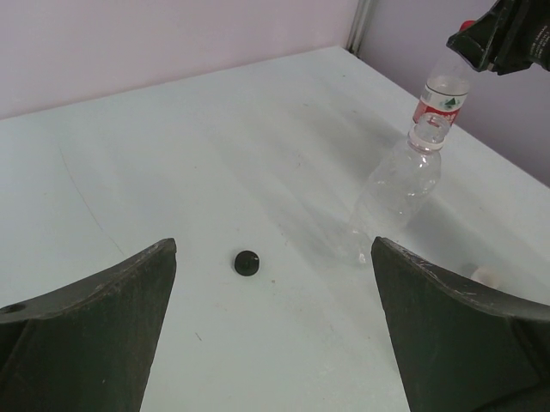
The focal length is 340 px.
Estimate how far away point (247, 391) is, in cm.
32.3
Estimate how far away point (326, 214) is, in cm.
48.1
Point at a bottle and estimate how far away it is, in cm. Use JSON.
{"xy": [448, 85], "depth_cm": 49.0}
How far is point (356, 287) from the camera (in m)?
0.412
